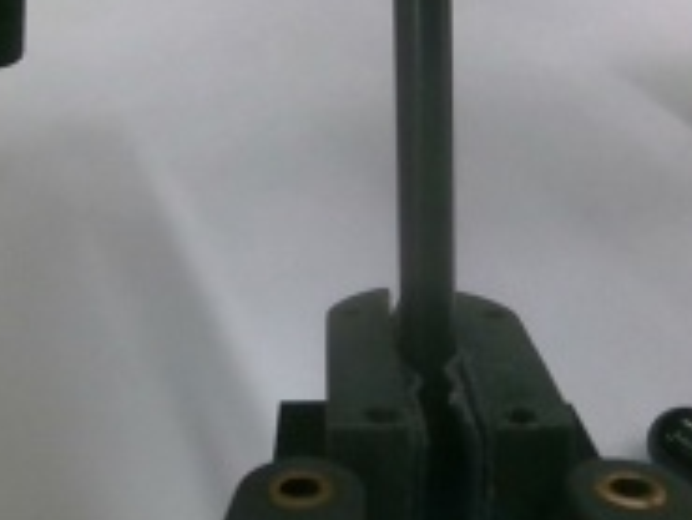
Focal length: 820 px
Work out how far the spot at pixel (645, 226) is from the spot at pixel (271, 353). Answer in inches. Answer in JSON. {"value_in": 4.6}
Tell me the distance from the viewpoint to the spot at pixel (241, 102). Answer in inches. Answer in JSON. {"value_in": 12.5}
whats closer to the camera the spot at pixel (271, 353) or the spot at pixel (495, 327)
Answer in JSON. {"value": "spot at pixel (495, 327)"}
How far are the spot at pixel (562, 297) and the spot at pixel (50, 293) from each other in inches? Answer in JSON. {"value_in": 5.9}
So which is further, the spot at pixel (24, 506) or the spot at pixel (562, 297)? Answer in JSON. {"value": "spot at pixel (562, 297)"}
